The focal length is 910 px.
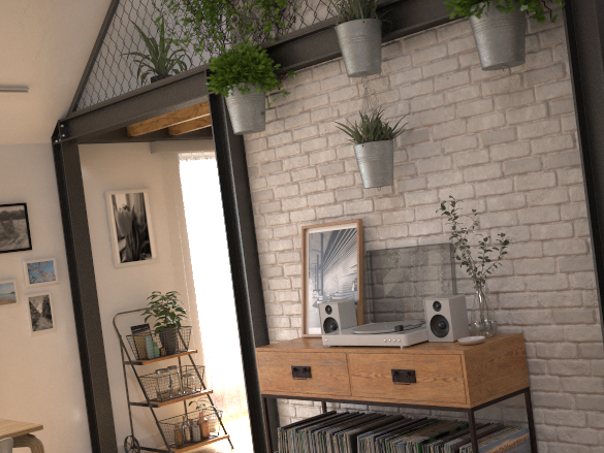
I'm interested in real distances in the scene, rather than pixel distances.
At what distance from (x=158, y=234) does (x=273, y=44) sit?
2.73 m

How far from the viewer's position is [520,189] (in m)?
3.92

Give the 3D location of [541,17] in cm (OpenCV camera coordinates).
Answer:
(95, -83, 369)

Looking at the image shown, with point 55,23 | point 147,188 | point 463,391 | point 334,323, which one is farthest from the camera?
point 147,188

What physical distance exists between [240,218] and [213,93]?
28.7 inches

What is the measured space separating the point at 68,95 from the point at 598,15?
154 inches

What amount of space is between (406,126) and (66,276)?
321 centimetres

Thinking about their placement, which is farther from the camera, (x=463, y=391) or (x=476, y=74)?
(x=476, y=74)

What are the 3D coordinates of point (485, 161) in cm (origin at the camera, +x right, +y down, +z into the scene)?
(80, -28, 404)

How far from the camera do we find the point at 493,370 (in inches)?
148

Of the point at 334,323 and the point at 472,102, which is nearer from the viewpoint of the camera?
the point at 472,102

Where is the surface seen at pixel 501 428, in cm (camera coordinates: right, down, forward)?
(87, 88, 400)

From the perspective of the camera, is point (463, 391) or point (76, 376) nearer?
point (463, 391)

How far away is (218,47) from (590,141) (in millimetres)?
2071

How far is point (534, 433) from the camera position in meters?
3.93

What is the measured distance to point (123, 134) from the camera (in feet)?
22.5

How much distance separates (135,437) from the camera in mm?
6805

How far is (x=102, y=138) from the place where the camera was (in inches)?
264

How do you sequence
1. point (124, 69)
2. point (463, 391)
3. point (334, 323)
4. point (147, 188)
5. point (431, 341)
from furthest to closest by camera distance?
1. point (147, 188)
2. point (124, 69)
3. point (334, 323)
4. point (431, 341)
5. point (463, 391)

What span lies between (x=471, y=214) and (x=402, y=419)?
1061 millimetres

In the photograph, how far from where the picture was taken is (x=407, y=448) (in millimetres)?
3913

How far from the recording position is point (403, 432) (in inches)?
161

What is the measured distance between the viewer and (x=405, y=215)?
4.38 meters
